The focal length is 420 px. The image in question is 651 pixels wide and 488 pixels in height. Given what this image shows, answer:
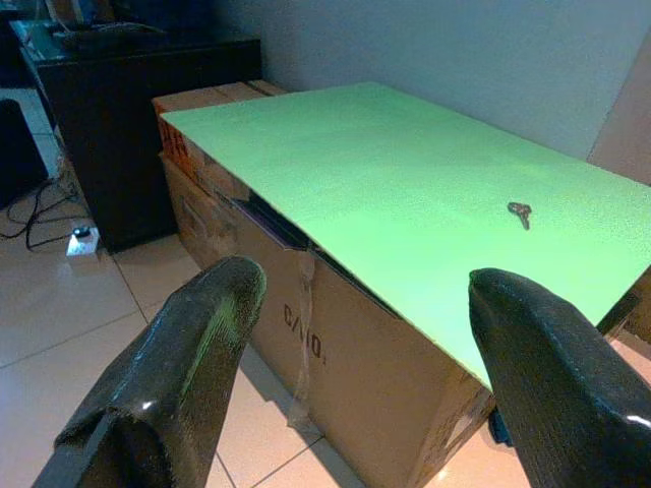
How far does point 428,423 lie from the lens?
504mm

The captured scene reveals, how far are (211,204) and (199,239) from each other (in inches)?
7.66

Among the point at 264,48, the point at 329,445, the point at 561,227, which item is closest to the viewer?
the point at 561,227

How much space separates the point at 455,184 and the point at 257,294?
45.5 cm

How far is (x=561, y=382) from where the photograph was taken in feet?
0.21

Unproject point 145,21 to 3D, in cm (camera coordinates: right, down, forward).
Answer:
(-51.4, -62.7, 114.8)

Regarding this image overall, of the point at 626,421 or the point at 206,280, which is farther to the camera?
the point at 206,280

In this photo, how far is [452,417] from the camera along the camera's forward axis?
1.833ft

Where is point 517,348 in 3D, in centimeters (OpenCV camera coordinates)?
(3.6, 2.0, 7.9)

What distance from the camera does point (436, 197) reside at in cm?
48.3

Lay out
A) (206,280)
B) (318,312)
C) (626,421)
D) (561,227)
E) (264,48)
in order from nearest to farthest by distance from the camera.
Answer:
(626,421), (206,280), (561,227), (318,312), (264,48)

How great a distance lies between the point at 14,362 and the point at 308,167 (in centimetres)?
82.8

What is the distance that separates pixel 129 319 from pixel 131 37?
69.6 cm

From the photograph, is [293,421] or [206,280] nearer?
[206,280]

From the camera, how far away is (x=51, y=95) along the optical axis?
34.64 inches

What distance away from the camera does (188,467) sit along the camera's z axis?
0.07 metres

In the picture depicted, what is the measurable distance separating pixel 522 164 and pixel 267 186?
1.208 feet

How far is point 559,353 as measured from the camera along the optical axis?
67 mm

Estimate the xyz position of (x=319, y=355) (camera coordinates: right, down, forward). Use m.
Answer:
(-0.015, 0.176, 0.661)

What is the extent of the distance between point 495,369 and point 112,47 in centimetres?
114.6

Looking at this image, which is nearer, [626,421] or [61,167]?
[626,421]

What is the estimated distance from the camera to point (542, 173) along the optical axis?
565 millimetres

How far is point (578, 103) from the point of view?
584mm
